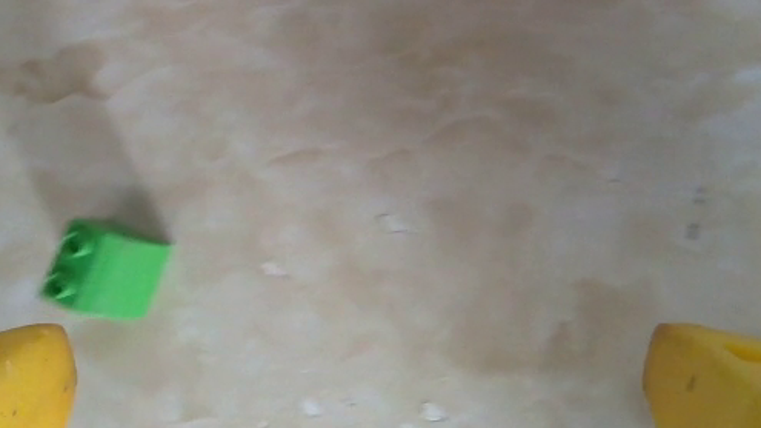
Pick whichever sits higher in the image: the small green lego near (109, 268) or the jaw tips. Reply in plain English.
The small green lego near (109, 268) is higher in the image.
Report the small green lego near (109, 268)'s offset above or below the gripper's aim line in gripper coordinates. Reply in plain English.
It's 75 mm down in the gripper's frame.
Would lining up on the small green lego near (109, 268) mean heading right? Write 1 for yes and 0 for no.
0
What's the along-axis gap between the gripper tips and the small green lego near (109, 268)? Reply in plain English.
114 mm from the fingertips.
